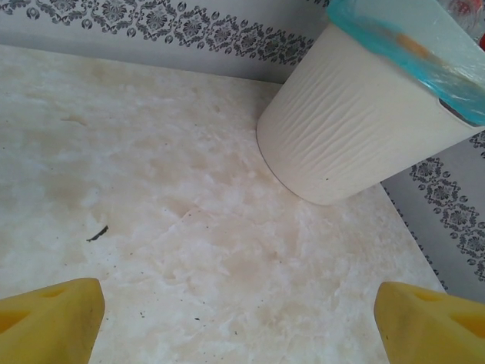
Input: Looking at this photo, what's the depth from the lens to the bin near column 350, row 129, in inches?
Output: Roughly 15.4 inches
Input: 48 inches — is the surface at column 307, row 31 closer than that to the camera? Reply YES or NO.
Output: YES
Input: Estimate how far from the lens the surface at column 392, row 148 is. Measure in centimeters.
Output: Roughly 38.9 centimeters
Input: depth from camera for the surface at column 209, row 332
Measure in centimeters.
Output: Roughly 32.1 centimeters
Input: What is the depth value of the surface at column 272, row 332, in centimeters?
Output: Roughly 35.9 centimeters
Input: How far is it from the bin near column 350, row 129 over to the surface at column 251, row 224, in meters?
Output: Roughly 0.183 meters
